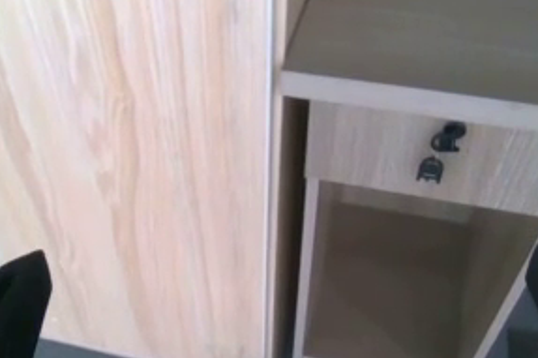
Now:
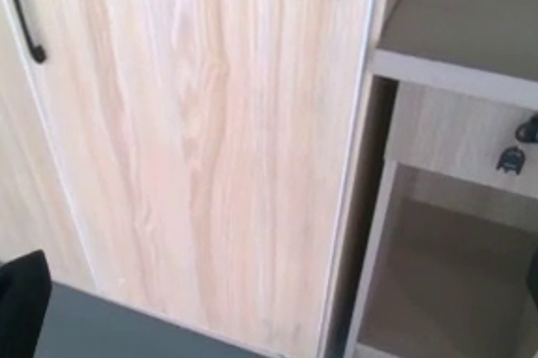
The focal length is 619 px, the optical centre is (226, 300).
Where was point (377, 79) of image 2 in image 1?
[287, 100]
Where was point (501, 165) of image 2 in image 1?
[421, 176]
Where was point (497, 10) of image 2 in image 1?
[400, 19]
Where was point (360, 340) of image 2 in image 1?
[306, 353]
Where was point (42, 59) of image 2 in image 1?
out of view
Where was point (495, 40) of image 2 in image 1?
[401, 51]
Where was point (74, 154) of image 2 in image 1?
out of view
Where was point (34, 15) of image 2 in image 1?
out of view
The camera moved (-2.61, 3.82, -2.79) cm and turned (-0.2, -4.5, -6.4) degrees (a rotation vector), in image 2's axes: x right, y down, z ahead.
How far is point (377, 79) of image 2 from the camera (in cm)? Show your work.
Match in image 1: (287, 100)
Lens distortion: small
Corrected for the turn = (287, 100) rotated by (0.2, 4.5, 6.4) degrees = (359, 106)
Shift in y = 106 - 79 = 27 px
Pixels from centre = 106 - 300 = -194 px
Depth = (focal length * move down - pixels from centre * move ahead) / shift = (619 * 3.82 - (-194) * (-2.79)) / 27 = (2364.58 - 541.26) / 27 = 1823.32 / 27 = 67.5 cm
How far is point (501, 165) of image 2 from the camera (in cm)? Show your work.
Match in image 1: (421, 176)
Lens distortion: small
Corrected for the turn = (421, 176) rotated by (0.2, 4.5, 6.4) degrees = (489, 196)
Shift in y = 196 - 165 = 31 px
Pixels from centre = 196 - 300 = -104 px
Depth = (focal length * move down - pixels from centre * move ahead) / shift = (619 * 3.82 - (-104) * (-2.79)) / 31 = (2364.58 - 290.16) / 31 = 2074.42 / 31 = 66.9 cm
